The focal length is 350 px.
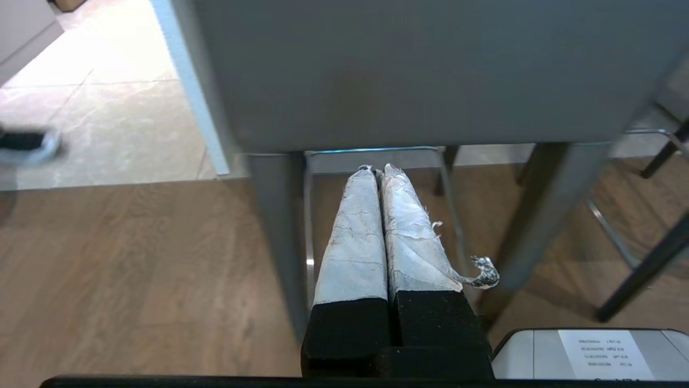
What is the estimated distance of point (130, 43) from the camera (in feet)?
5.620

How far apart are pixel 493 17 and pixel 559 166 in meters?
0.207

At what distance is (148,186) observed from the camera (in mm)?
1060

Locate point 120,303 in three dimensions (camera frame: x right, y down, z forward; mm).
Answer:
(-533, 251, 813)

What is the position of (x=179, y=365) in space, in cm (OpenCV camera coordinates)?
(-35.0, 35.3, 72.4)

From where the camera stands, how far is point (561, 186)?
0.383m

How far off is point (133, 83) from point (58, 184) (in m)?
0.604

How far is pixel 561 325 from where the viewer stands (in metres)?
0.778

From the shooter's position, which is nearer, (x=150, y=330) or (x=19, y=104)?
(x=150, y=330)

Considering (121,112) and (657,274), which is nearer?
(657,274)

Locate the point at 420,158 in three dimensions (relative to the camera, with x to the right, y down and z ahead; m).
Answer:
(0.241, -0.127, 1.126)

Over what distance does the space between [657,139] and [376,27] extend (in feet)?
4.591

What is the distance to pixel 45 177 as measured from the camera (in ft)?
3.546

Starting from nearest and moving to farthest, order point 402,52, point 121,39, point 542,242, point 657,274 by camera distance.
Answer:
1. point 402,52
2. point 542,242
3. point 657,274
4. point 121,39

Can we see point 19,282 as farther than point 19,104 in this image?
No

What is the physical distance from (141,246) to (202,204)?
193 millimetres

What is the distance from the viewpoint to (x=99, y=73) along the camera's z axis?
1520 mm

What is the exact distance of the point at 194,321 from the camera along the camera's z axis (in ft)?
2.576

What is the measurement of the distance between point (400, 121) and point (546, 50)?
120 mm

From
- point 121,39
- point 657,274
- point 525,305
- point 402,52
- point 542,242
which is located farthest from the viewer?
point 121,39

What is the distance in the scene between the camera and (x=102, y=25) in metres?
1.858

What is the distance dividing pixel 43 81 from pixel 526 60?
191.5 cm

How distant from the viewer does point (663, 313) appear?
0.787 metres
